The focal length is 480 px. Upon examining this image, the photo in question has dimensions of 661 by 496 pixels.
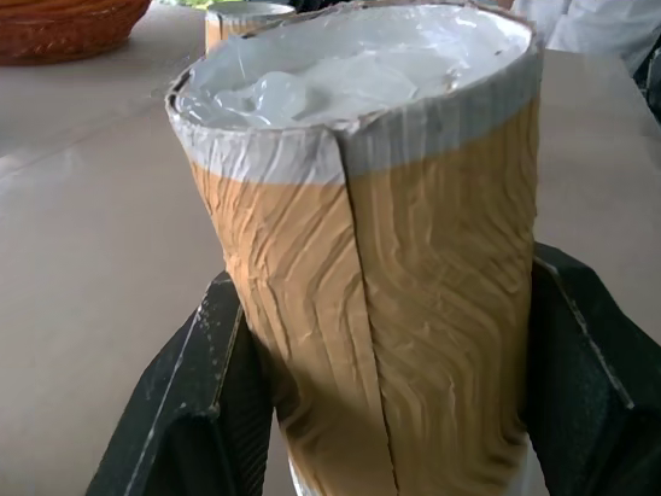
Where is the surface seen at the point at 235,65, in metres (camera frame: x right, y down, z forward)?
(-0.016, -0.032, 0.082)

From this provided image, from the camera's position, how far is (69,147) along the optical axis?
30.5 centimetres

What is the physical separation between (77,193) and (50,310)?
9.4 cm

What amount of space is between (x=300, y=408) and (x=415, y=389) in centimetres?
1.9

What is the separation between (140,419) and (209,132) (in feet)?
0.122

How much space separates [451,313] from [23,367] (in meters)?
0.167

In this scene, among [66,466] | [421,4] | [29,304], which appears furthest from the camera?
[29,304]

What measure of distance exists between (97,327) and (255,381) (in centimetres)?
13.8

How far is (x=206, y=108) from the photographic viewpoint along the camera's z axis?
68mm

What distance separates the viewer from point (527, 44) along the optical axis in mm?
62

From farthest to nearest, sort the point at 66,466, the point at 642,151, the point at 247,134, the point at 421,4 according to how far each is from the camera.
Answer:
1. the point at 642,151
2. the point at 66,466
3. the point at 421,4
4. the point at 247,134

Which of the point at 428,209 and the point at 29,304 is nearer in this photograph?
the point at 428,209

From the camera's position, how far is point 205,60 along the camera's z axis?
0.271 ft

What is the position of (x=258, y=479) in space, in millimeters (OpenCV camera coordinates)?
(-11, 37, 76)

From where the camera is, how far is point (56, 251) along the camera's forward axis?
0.224m

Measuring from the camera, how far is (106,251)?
22.4 cm

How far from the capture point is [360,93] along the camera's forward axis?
0.070m

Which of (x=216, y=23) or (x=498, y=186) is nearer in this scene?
(x=498, y=186)

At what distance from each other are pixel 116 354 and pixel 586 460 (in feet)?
0.522

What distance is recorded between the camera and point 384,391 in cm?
6.5

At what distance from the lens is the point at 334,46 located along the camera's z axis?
0.279ft

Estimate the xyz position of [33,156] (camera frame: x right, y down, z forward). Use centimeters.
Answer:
(-18.4, -5.7, 29.5)
